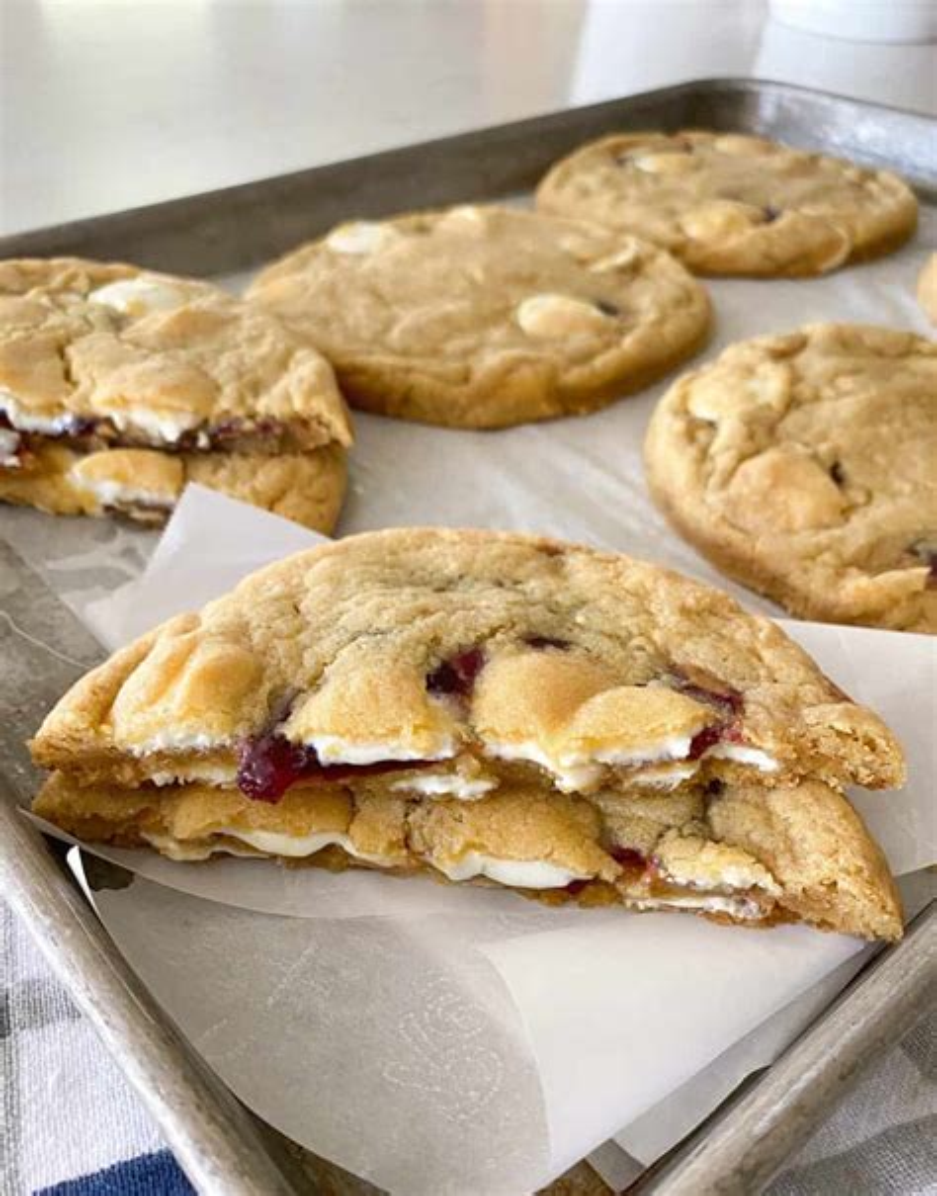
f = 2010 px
Query: What depth does the camera see the cookie cut in half at (489, 732) at? Use cm.
Result: 24.7cm
Query: What depth does the camera see the point at (720, 967) at? Use cm.
Result: 24.2cm
Query: What depth does the camera see the point at (342, 714) at? Use cm.
Result: 24.7cm
Query: What depth does the camera see the point at (465, 949) at? Use cm.
Result: 24.6cm
Query: What depth does the camera see the point at (769, 928) at? Use cm.
Result: 24.8cm
Query: need distance the point at (769, 928) to the cookie cut in half at (489, 732)
Use cm.
Result: 4.2cm
